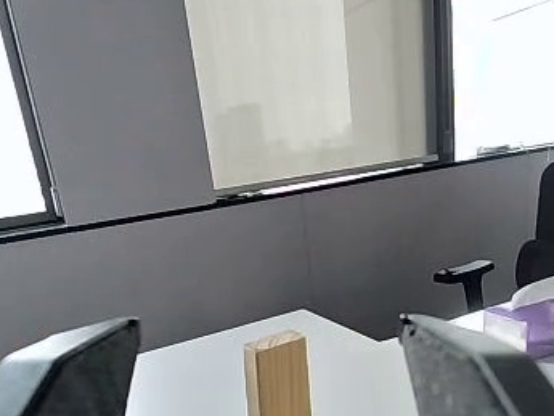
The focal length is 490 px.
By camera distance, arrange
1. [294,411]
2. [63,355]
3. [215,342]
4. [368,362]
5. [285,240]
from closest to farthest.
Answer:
[63,355] → [294,411] → [368,362] → [215,342] → [285,240]

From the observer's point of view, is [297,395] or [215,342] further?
[215,342]

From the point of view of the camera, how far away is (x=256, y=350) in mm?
175

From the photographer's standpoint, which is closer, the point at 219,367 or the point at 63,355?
the point at 63,355

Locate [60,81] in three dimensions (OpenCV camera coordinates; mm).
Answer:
(-596, -338, 1445)

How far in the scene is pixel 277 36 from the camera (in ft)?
5.910

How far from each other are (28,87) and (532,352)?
138.4 centimetres

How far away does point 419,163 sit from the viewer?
1.973 meters

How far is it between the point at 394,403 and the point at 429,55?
174.9cm

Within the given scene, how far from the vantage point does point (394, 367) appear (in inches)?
27.92

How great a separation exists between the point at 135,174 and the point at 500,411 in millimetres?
1522

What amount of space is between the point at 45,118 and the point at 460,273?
1.289 meters

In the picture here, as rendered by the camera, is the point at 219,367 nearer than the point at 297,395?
No

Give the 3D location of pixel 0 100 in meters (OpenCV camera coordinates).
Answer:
(-0.783, -0.295, 1.482)

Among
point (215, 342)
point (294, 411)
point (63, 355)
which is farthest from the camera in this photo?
point (215, 342)

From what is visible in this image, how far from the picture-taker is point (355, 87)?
6.337ft

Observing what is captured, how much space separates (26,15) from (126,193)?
510mm

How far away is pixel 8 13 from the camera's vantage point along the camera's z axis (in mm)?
1405

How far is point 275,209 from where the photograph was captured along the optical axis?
5.383ft

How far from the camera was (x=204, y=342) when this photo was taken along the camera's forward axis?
3.013ft

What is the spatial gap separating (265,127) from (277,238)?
40.4 cm

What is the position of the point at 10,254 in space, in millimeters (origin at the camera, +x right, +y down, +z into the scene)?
(-729, 130, 1347)

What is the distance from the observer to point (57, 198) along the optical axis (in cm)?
143.4
